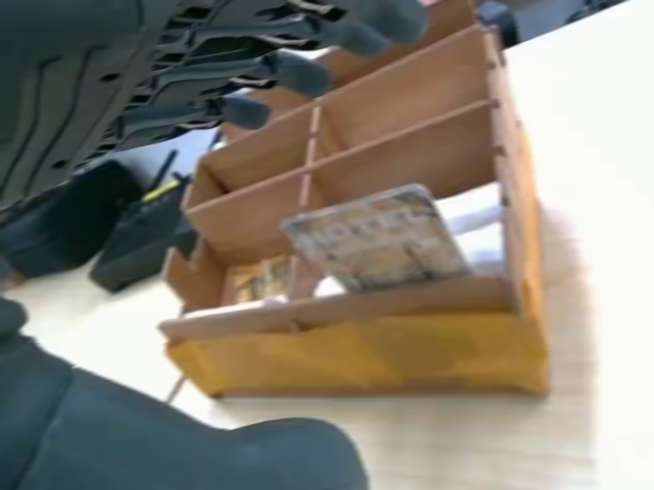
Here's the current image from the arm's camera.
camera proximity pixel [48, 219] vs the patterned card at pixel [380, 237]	The patterned card at pixel [380, 237]
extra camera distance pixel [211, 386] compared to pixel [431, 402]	0.055 meters
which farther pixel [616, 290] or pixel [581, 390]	Pixel [616, 290]
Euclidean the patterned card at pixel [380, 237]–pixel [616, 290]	0.130 meters
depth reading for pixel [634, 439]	0.151 meters
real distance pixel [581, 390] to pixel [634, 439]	0.024 meters
